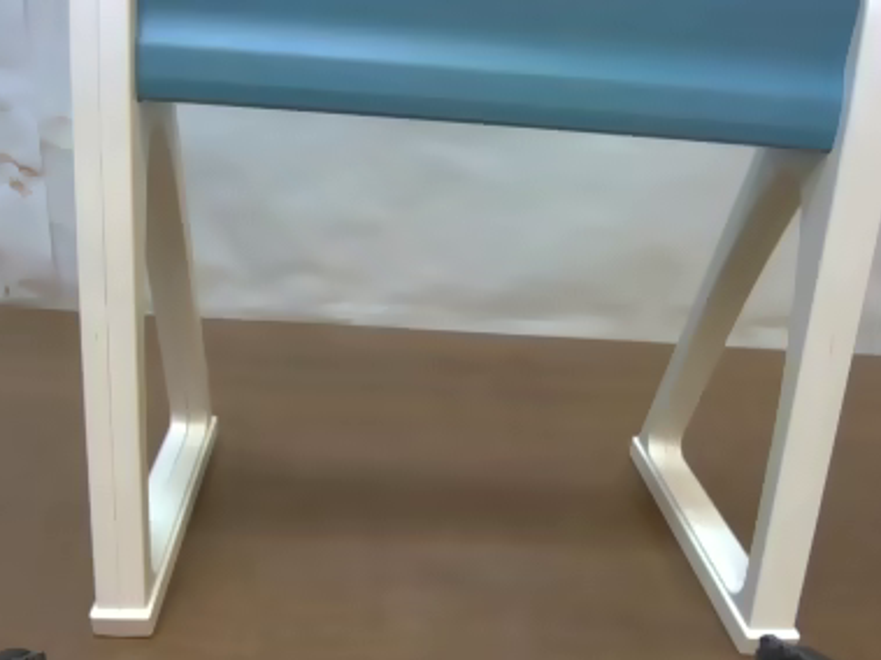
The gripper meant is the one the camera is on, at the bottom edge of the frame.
For the gripper to line up with the white-legged stand seen at (477, 66), what vertical move in the tool frame is needed?
A. down 5.8cm
B. up 5.8cm

B.

Determine the axial distance between the fingertips and the white-legged stand seen at (477, 66).
A. 44.3cm
B. 84.6cm
C. 12.2cm
D. 23.2cm

D.

Give the horizontal offset in the image from the fingertips to the white-legged stand seen at (477, 66).
A. left 2.2cm
B. right 2.2cm

B.

